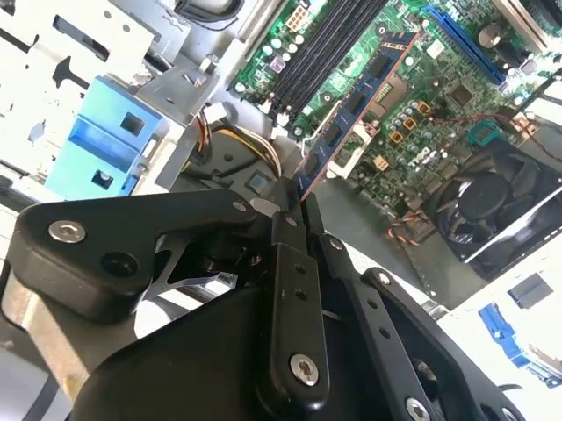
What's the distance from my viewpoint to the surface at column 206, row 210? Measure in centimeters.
9.7 cm
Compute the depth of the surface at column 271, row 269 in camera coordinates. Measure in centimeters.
8.9 cm
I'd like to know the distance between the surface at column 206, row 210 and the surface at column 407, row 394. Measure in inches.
2.6 in
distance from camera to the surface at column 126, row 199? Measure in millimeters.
86 mm
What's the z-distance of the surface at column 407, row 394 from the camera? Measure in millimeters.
66 mm
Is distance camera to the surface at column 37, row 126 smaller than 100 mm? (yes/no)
no
